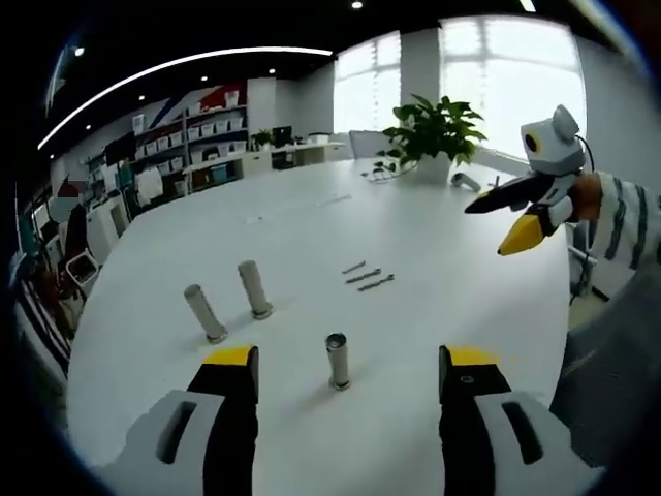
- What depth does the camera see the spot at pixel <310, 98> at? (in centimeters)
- 422.8 centimeters
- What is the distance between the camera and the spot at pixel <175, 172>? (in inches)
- 144.1 inches
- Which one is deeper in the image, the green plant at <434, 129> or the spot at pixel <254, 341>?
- the green plant at <434, 129>
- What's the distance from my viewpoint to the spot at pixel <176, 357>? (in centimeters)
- 16.4 centimeters
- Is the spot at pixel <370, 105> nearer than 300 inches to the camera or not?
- yes
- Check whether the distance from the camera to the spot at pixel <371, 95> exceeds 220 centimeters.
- yes
